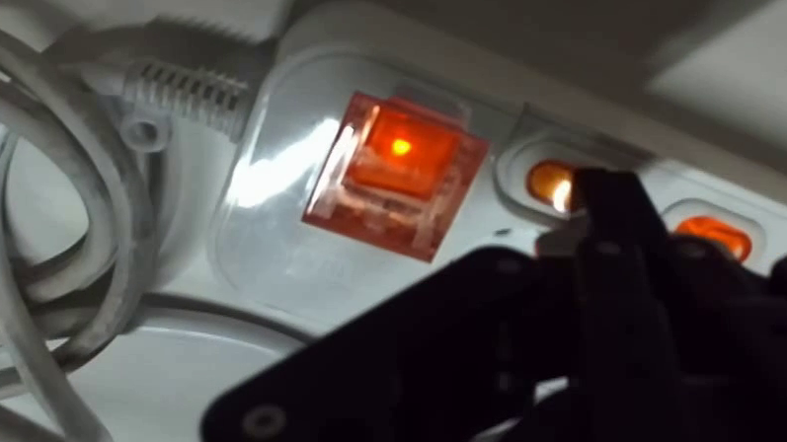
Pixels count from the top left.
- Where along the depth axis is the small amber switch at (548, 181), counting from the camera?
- about 17.1 cm
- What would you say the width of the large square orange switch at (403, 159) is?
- about 3.3 cm
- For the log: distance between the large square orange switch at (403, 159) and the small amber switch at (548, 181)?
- about 3.5 cm
